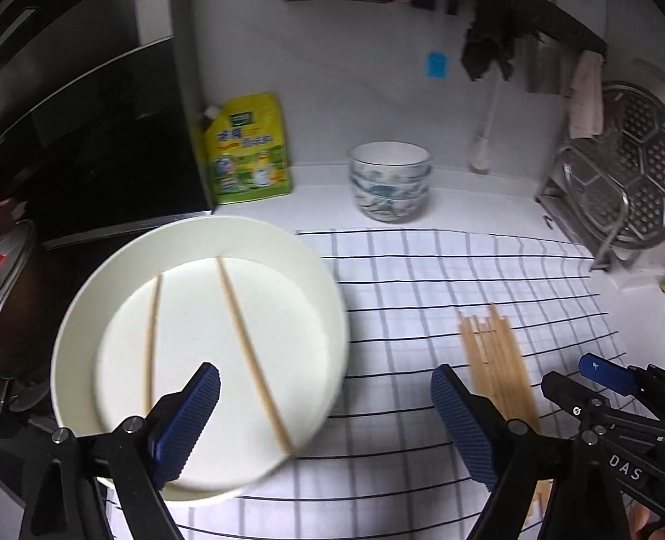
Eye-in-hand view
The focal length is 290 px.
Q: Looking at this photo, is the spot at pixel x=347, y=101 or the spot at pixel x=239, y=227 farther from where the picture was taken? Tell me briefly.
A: Farther: the spot at pixel x=347, y=101
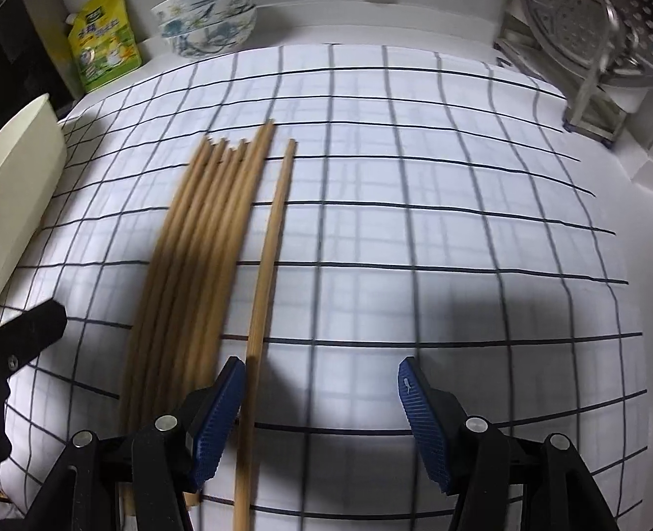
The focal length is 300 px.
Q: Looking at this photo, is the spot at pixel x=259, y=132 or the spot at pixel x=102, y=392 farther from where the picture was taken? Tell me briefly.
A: Farther: the spot at pixel x=259, y=132
